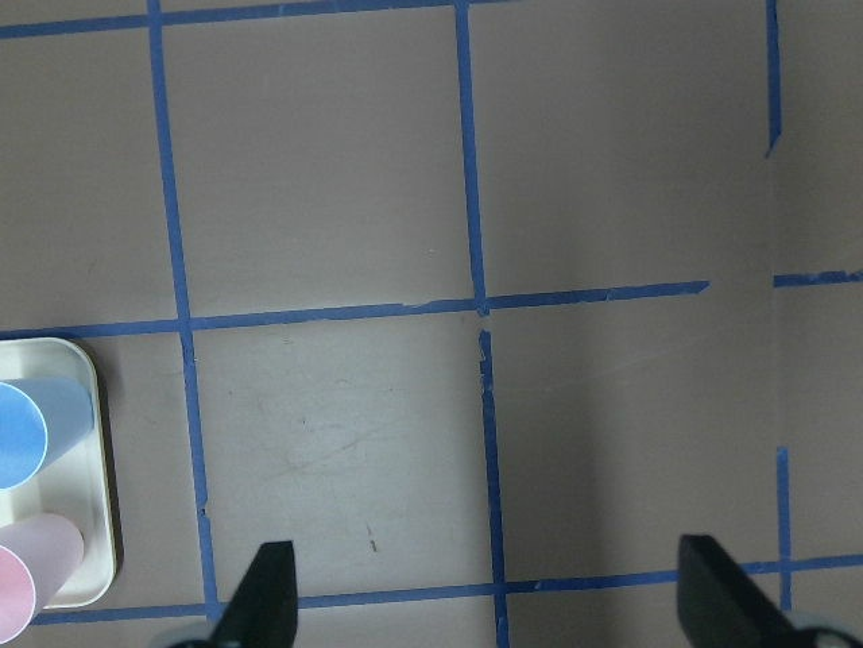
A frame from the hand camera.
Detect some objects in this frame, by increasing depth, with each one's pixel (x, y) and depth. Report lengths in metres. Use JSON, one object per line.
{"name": "blue plastic cup", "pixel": [41, 419], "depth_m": 0.425}
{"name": "pink plastic cup", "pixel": [39, 552], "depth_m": 0.458}
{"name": "white tray", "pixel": [74, 486], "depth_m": 0.510}

